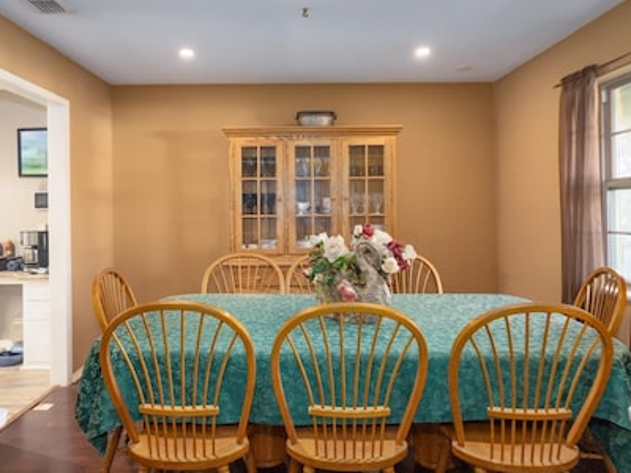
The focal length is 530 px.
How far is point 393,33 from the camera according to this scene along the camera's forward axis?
3489 millimetres

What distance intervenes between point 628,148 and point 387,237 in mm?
1777

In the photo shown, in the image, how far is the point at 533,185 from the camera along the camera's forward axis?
413 cm

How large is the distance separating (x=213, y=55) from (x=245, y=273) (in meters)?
1.73

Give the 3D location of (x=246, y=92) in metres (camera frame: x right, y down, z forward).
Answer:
(-0.61, -1.29, 4.77)

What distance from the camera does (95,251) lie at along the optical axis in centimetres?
443

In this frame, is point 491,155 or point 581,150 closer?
point 581,150

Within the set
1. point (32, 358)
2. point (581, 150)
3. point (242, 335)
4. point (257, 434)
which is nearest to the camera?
point (242, 335)

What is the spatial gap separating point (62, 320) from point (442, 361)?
303cm

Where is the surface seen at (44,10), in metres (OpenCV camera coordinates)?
(-1.53, -1.28, 3.01)

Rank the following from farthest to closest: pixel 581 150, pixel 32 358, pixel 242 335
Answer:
pixel 32 358 > pixel 581 150 > pixel 242 335

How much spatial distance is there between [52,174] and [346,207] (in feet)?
7.35

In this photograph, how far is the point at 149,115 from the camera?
4.78 metres

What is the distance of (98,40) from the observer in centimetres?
356

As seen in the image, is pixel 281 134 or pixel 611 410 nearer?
pixel 611 410

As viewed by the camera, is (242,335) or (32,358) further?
(32,358)

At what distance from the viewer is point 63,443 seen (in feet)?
9.43

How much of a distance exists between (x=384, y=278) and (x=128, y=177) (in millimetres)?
3170

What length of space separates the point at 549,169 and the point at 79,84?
363 cm

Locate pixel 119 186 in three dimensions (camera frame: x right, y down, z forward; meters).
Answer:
(-1.76, -0.45, 4.79)

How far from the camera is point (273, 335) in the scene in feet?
7.22

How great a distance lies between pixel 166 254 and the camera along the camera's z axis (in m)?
4.82

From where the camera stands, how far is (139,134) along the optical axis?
4.78m
